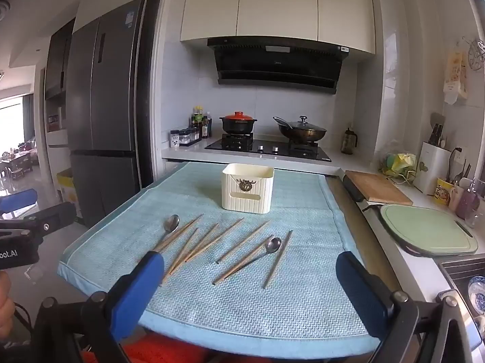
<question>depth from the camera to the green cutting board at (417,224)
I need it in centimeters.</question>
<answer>About 48.7 centimeters</answer>
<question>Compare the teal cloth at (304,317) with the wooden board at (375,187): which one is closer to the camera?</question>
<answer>The teal cloth</answer>
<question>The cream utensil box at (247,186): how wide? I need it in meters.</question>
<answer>About 0.158 meters</answer>
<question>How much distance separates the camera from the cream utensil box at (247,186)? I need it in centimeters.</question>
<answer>About 64.3 centimeters</answer>
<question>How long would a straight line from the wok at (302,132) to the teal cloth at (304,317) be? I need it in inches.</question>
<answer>About 41.7 inches</answer>
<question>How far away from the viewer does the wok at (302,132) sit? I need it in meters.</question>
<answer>About 1.185 meters</answer>
